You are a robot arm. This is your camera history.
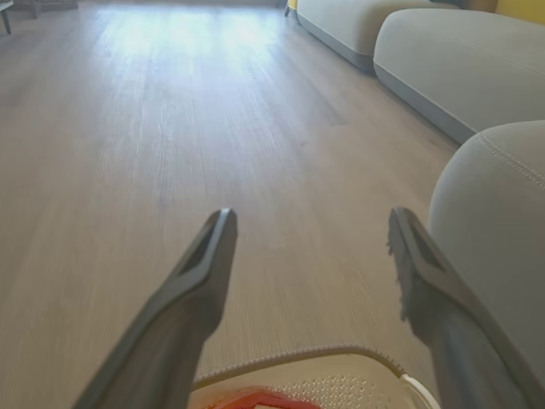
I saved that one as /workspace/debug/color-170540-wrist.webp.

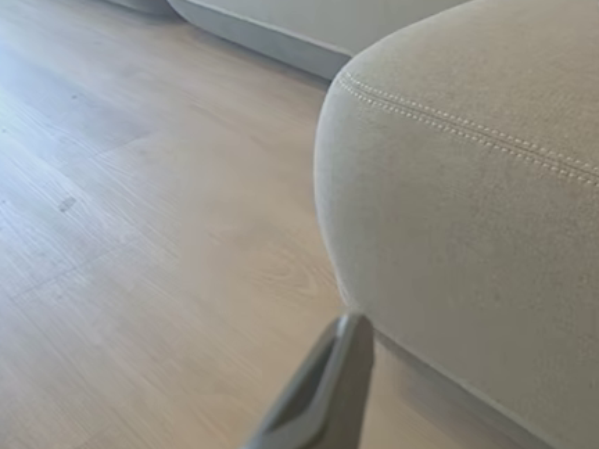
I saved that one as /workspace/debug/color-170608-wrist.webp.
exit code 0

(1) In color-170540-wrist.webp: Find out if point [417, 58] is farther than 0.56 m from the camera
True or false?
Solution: true
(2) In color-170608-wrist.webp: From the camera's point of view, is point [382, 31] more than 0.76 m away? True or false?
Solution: true
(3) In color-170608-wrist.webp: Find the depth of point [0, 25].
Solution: about 2.02 m
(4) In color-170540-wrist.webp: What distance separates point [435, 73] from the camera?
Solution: about 1.28 m
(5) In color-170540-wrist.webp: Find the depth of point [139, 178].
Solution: about 1.09 m
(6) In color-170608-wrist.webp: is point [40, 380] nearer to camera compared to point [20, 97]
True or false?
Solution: true
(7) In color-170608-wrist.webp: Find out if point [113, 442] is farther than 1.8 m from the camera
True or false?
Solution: false
